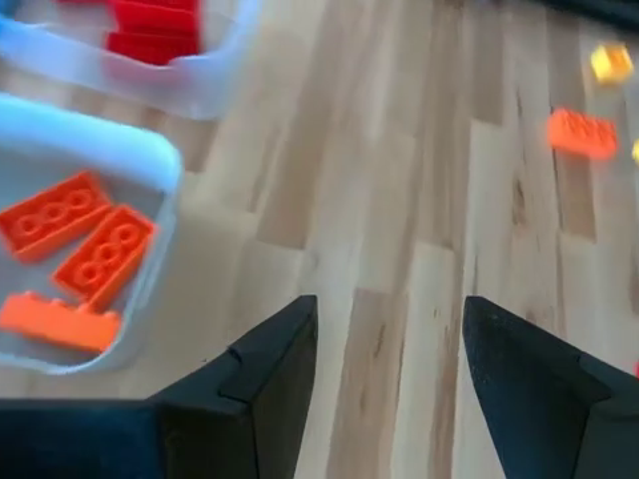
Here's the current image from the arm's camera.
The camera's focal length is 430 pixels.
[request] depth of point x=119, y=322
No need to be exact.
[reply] Looks like 27 centimeters.
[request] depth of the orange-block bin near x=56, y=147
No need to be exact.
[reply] Looks like 29 centimeters.
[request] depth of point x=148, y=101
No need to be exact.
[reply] Looks like 36 centimeters.
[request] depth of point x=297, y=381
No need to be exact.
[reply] Looks like 8 centimeters.
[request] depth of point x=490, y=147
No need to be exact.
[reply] Looks like 40 centimeters.
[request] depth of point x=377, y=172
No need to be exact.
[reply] Looks like 37 centimeters.
